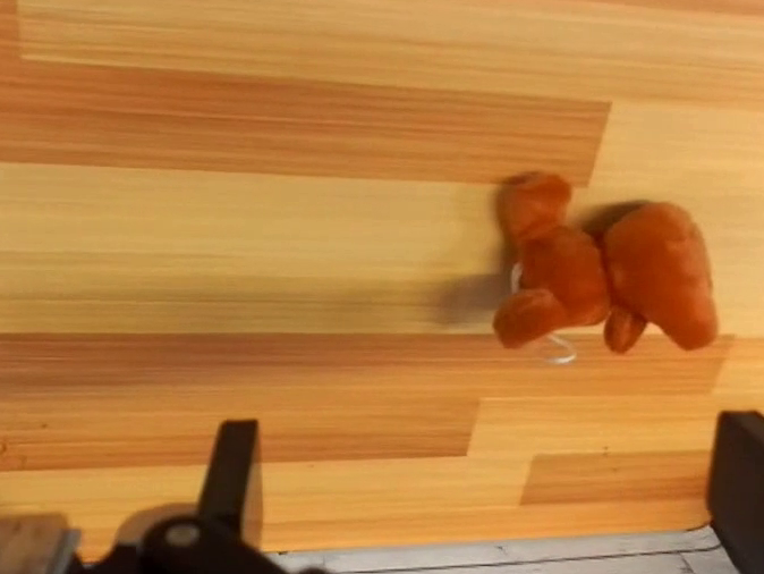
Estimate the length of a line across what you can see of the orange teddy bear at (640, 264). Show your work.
Physical size ≈ 6.0 cm
Opposite edges: (519, 261), (709, 266)
Size in the image = √((709 − 519)² + (266 − 261)²) = 190 px
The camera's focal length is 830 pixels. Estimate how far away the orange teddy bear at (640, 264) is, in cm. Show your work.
Distance from the camera = focal length × physical size ÷ size in the image = 830 × 6.0 ÷ 190 = 26.2 cm
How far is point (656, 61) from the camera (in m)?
0.267
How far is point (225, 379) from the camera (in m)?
0.302
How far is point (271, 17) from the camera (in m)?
0.241
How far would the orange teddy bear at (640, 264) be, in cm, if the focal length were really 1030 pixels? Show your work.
Distance from the camera = focal length × physical size ÷ size in the image = 1030 × 6.0 ÷ 190 = 32.5 cm
